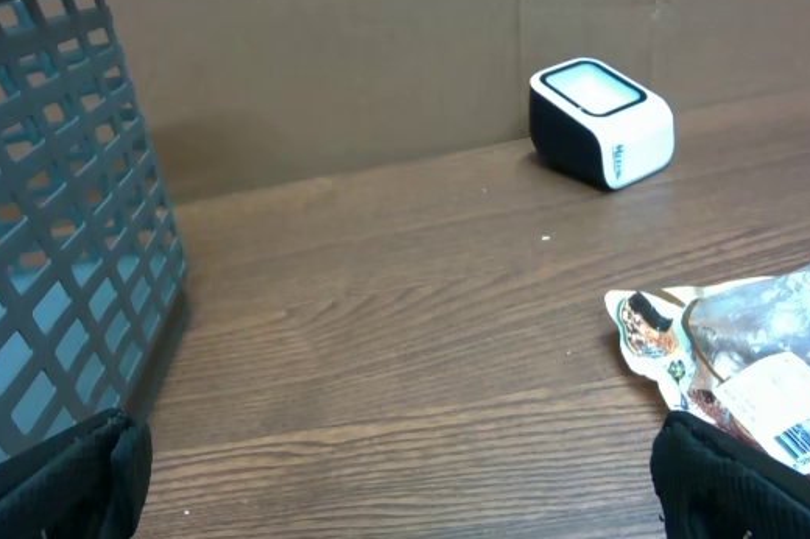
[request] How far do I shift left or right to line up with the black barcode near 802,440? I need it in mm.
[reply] right 179 mm
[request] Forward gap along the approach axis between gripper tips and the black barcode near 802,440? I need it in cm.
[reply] 8.7 cm
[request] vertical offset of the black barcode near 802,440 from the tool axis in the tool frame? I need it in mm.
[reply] down 90 mm
